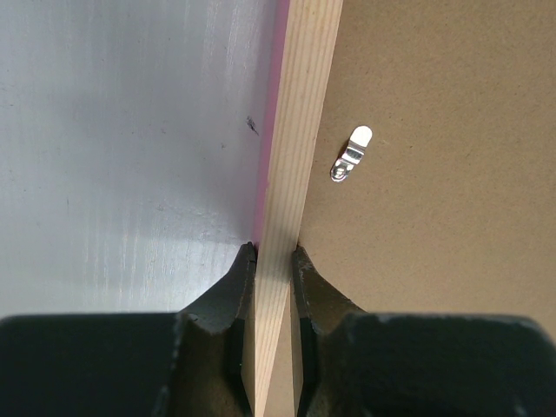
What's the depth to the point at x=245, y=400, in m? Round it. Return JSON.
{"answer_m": 0.08}
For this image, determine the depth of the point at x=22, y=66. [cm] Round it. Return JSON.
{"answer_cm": 10}
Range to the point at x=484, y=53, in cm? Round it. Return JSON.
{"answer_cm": 13}
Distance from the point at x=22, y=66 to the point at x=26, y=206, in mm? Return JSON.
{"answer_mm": 52}
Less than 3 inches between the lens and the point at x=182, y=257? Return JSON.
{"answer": false}
